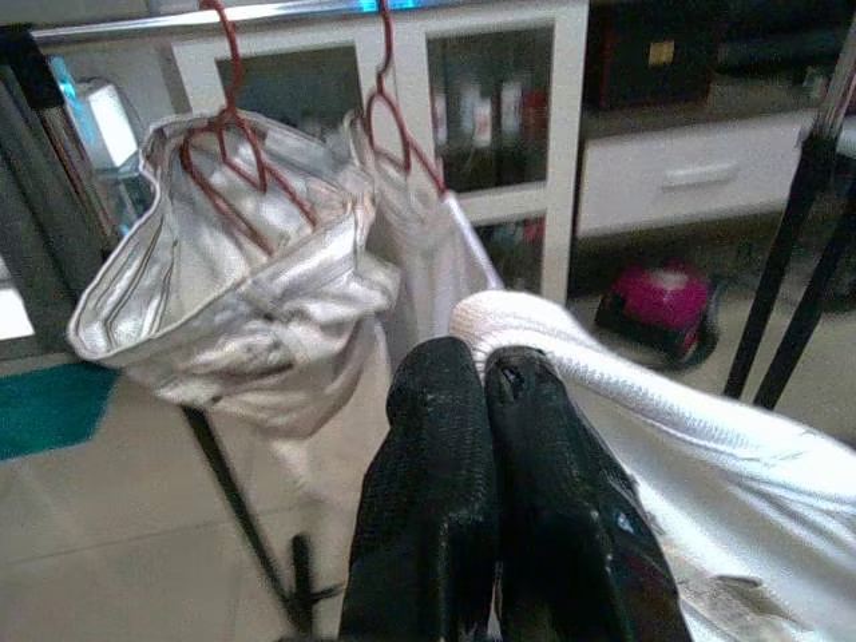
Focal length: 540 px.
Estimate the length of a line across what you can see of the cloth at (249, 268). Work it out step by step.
Real size ≈ 28.2 cm
Endpoints: (192, 405), (305, 137)
Size in the image = sqrt((305 - 192)^2 + (405 - 137)^2) = 291 px
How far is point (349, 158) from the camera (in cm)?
53.4
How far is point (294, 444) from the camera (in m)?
0.54
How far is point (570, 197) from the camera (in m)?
1.16
